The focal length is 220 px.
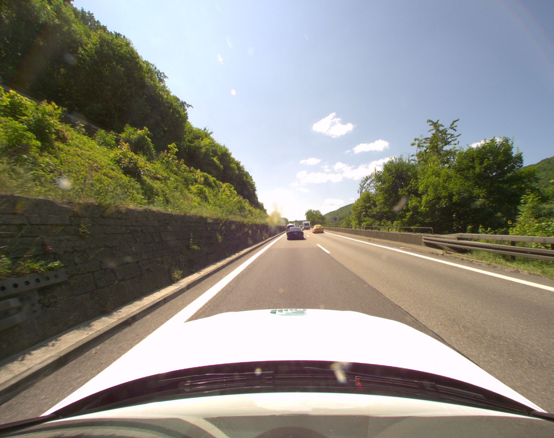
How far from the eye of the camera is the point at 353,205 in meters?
39.8

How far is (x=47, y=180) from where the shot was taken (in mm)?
5703

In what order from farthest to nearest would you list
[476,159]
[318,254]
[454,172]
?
[454,172] > [476,159] > [318,254]

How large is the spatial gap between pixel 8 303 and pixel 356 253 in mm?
12001

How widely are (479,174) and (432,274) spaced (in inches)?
589

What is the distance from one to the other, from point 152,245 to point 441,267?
9107mm

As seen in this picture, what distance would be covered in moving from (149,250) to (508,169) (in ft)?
81.1

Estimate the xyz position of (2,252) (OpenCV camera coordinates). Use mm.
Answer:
(-3298, 397, 2826)

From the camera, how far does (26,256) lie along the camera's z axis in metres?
3.08

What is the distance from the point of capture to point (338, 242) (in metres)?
19.3

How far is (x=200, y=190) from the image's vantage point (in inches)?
648

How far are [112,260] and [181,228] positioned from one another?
10.4 ft

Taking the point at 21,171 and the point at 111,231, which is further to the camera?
the point at 21,171

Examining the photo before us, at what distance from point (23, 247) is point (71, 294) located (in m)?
0.85

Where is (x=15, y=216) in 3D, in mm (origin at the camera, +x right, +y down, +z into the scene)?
(-3464, -27, 3114)

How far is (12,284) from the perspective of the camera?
2734mm

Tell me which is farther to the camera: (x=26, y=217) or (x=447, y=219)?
(x=447, y=219)

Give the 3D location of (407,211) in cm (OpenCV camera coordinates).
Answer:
(1361, -79, 2299)

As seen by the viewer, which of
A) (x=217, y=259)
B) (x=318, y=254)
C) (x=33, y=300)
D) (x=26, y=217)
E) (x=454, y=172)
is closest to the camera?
(x=33, y=300)

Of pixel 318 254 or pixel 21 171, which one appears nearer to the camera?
pixel 21 171

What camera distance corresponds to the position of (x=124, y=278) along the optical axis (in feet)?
14.5

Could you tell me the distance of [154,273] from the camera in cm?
531

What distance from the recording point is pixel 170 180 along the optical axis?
12867 millimetres
